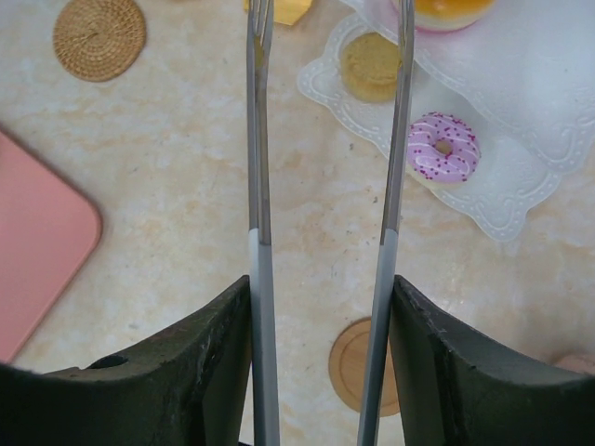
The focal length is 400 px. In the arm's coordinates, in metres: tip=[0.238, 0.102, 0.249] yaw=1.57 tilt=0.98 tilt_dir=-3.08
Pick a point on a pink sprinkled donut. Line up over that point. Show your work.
Pink sprinkled donut: at (444, 153)
Where the gripper would land: (351, 274)
Offset right in the picture: about 0.083 m
Offset up in the picture: about 0.103 m
Picture right, in the arm's axes = (cos(yaw), sin(yaw)) = (cos(1.57), sin(1.57)) = (0.001, 1.000)
Picture up, in the arm's axes = (-sin(yaw), cos(yaw)) = (-1.000, 0.001)
Move = offset right * picture right + offset up * picture up = 0.083 * (0.001, 1.000) + 0.103 * (-1.000, 0.001) = (-0.103, 0.083) m
New position = tip + move = (0.238, 0.102) + (-0.103, 0.083) = (0.135, 0.185) m
Distance to move = sqrt((-0.103)^2 + 0.083^2) = 0.132 m
Lined up to begin with (within 0.02 m)? 0.132 >= 0.02, so no
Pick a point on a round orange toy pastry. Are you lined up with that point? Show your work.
Round orange toy pastry: at (450, 19)
Where the gripper would land: (351, 274)
Offset right in the picture: about 0.065 m
Offset up in the picture: about 0.148 m
Picture right, in the arm's axes = (cos(yaw), sin(yaw)) = (cos(1.57), sin(1.57)) = (0.001, 1.000)
Picture up, in the arm's axes = (-sin(yaw), cos(yaw)) = (-1.000, 0.001)
Move = offset right * picture right + offset up * picture up = 0.065 * (0.001, 1.000) + 0.148 * (-1.000, 0.001) = (-0.148, 0.065) m
New position = tip + move = (0.238, 0.102) + (-0.148, 0.065) = (0.090, 0.167) m
Distance to move = sqrt((-0.148)^2 + 0.065^2) = 0.162 m
Lined up (within 0.02 m)? 0.162 >= 0.02, so no
